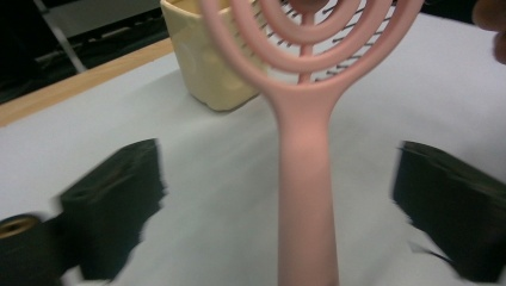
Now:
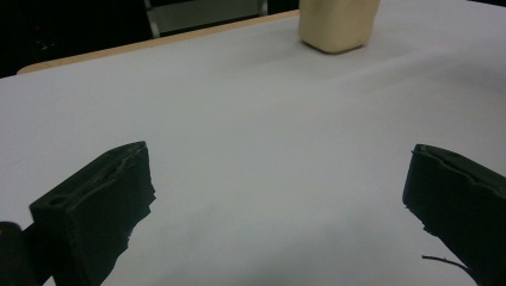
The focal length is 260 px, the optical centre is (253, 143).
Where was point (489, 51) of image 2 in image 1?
[388, 85]
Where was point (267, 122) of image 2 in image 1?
[137, 259]
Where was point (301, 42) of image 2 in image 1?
[191, 95]
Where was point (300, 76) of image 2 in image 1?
[185, 160]
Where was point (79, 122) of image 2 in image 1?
out of view
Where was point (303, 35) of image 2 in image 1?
[191, 89]
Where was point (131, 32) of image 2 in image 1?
[29, 43]
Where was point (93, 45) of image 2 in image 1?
out of view
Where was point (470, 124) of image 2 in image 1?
[364, 218]
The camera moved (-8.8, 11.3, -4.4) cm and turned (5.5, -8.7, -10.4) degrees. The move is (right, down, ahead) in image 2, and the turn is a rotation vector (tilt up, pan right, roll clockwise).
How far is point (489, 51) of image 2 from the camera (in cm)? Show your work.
In image 1: (388, 85)
Lens distortion: small
Corrected for the turn = (388, 85) rotated by (-5.5, 8.7, 10.4) degrees = (448, 137)
Parallax in y = 137 - 51 = 86 px
Pixels from centre = 137 - 143 = -6 px
Depth = (focal length × move down - pixels from centre × move ahead) / parallax = (260 × 11.3 - (-6) × (-4.4)) / 86 = (2938 - 26.4) / 86 = 2911.6 / 86 = 33.9 cm
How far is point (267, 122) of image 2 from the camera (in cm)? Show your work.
In image 1: (137, 259)
Lens distortion: small
Corrected for the turn = (137, 259) rotated by (-5.5, 8.7, 10.4) degrees = (157, 263)
Parallax in y = 263 - 122 = 141 px
Pixels from centre = 263 - 143 = 120 px
Depth = (focal length × move down - pixels from centre × move ahead) / parallax = (260 × 11.3 - 120 × (-4.4)) / 141 = (2938 - (-528)) / 141 = 3466 / 141 = 24.6 cm
